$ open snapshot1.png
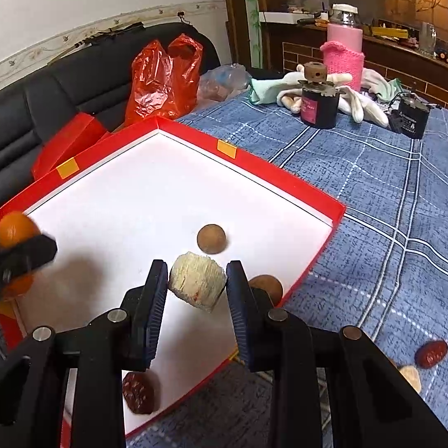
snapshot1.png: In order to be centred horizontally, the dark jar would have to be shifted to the left.
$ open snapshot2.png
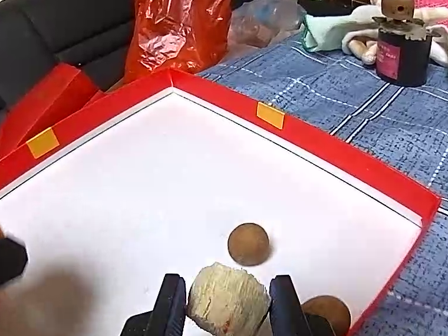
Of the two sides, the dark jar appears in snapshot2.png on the right.
